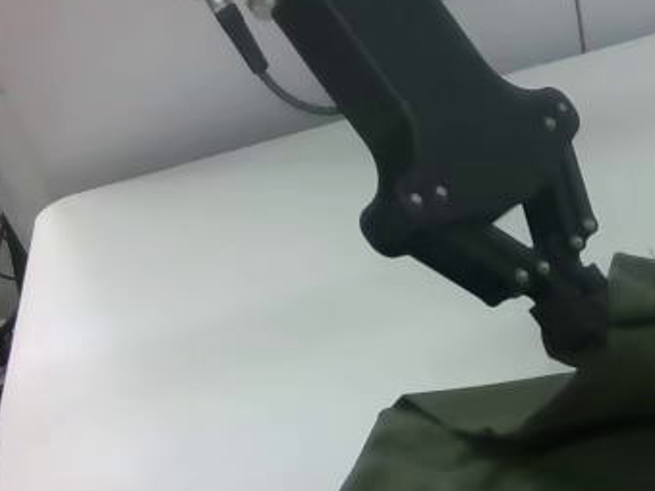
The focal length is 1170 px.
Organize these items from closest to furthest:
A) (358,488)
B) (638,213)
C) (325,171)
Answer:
(358,488)
(638,213)
(325,171)

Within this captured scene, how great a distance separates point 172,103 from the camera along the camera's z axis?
31.35 inches

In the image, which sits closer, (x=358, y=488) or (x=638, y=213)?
(x=358, y=488)

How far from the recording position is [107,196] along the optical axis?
2.582 ft

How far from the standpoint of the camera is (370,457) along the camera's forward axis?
1.571 feet

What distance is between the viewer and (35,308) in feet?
2.218

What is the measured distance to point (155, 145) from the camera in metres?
0.809

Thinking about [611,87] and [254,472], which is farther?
[611,87]

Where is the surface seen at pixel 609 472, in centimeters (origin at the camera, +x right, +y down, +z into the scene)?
(10.7, 8.6, 43.5)

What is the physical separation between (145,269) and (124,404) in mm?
134

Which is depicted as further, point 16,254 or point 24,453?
point 16,254

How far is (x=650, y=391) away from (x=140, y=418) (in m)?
0.239

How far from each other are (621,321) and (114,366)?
267 millimetres

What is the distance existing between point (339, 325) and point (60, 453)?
0.142 meters

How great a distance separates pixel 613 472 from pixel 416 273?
195 millimetres

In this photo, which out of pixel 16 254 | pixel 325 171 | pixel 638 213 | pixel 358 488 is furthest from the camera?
pixel 16 254

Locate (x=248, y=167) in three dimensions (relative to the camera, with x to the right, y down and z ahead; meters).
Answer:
(-0.051, -0.050, 0.773)

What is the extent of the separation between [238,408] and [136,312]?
0.126 m

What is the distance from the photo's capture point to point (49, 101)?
2.580 feet

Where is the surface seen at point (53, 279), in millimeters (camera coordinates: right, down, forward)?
(-159, 20, 702)

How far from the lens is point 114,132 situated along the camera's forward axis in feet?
2.629

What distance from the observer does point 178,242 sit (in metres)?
0.705

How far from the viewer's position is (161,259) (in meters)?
0.690
